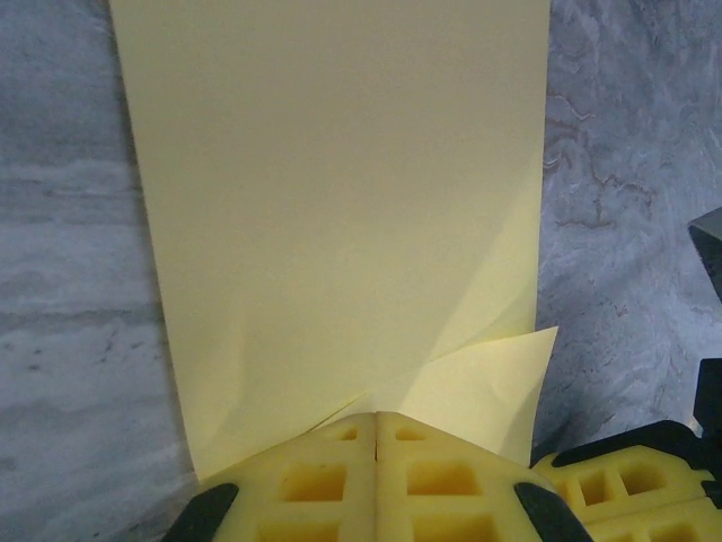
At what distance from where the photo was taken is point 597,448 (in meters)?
0.13

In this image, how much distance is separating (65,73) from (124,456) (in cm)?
5.2

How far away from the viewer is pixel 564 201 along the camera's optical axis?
0.14 metres

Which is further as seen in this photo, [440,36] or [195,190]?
[440,36]

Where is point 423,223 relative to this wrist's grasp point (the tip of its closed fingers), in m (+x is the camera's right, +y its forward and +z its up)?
(0.011, 0.003, 0.046)

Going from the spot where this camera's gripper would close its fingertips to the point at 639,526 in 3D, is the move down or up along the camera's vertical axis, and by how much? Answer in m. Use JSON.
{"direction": "down", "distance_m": 0.026}

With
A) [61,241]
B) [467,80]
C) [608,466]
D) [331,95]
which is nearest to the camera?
[61,241]

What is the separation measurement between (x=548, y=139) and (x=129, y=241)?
11.5cm

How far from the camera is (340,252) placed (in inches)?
3.29

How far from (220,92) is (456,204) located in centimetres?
5.8

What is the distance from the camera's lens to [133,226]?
0.198 feet

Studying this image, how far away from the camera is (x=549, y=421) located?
0.501ft

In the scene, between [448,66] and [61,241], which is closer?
[61,241]

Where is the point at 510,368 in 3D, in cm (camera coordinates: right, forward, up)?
(4.1, 12.7, -2.8)

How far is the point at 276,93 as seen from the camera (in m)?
0.07

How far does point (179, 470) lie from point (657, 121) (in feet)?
0.70

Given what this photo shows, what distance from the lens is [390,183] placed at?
9.0cm

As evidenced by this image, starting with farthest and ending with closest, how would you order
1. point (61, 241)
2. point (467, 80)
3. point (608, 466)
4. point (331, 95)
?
point (608, 466) → point (467, 80) → point (331, 95) → point (61, 241)

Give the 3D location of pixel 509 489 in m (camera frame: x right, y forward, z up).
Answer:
(0.020, 0.061, -0.030)

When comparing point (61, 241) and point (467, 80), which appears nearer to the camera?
point (61, 241)

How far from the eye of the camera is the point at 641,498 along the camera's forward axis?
11.1cm

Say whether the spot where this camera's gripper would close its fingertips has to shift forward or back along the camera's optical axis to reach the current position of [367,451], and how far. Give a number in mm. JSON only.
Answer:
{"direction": "back", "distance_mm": 20}

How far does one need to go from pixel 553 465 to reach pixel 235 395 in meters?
0.11

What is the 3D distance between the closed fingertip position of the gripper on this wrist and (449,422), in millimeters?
28

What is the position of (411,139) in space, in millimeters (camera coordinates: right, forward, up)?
(9, 92, 28)

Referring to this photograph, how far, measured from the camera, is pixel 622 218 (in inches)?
6.75

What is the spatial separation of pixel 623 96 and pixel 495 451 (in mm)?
132
